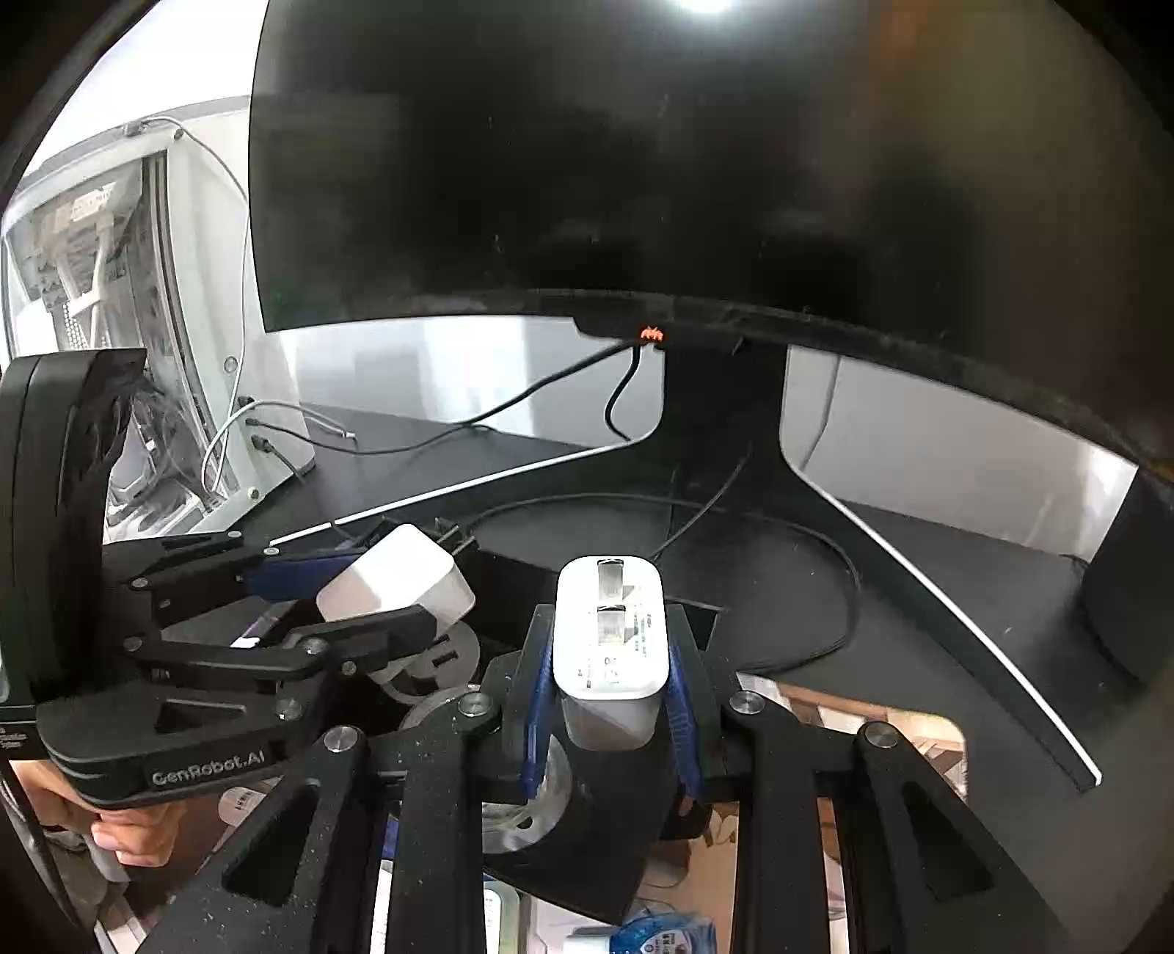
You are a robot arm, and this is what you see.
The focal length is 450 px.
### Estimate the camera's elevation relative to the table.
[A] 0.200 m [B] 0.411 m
A

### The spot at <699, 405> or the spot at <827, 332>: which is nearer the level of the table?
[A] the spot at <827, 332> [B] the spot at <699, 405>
B

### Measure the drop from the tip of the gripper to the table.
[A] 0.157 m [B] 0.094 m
B

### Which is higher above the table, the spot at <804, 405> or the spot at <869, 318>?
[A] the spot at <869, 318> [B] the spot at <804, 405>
A

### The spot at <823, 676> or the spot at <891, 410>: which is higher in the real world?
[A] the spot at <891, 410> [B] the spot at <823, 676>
A

